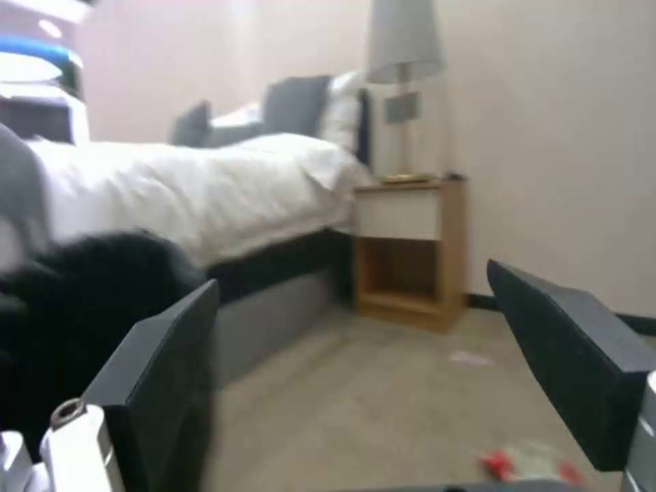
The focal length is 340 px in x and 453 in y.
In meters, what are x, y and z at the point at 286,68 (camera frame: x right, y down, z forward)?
(-0.260, -0.822, 2.100)

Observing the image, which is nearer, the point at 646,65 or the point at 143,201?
the point at 143,201

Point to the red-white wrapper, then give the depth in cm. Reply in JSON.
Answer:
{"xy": [530, 464], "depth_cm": 62.8}

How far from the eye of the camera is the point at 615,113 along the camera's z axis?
1.169 metres

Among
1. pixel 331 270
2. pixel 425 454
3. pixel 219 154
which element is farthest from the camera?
pixel 331 270

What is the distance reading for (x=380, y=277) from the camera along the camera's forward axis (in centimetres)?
166.3

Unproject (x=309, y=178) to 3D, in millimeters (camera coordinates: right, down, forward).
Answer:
(-69, -182, 1266)

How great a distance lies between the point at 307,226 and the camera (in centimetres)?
127.2

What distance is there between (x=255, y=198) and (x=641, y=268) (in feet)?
4.411

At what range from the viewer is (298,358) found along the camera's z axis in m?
1.190

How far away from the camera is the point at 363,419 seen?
86.2cm

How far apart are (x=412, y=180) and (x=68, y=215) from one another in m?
1.118

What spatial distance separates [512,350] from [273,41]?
187.5 centimetres

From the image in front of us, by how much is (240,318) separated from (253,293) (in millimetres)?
91

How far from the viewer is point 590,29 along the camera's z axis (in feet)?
3.890

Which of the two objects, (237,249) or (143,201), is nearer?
(143,201)

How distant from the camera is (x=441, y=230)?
125.9cm

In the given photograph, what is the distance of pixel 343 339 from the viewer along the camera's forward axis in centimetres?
131.1
